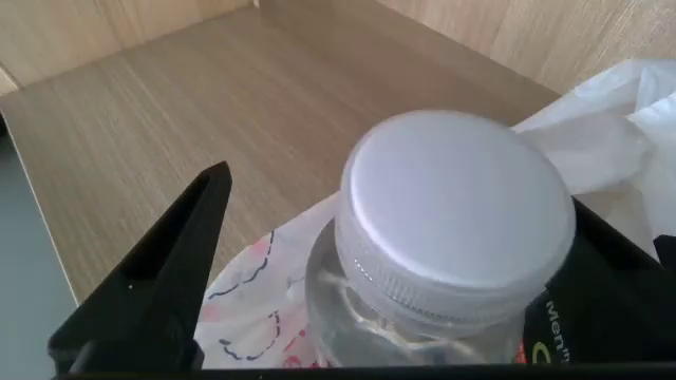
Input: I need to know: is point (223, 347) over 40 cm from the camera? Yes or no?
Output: no
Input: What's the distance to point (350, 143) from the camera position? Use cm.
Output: 28.9 cm
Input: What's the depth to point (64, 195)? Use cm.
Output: 26.2 cm
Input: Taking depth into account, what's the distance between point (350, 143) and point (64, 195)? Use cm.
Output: 23.0 cm
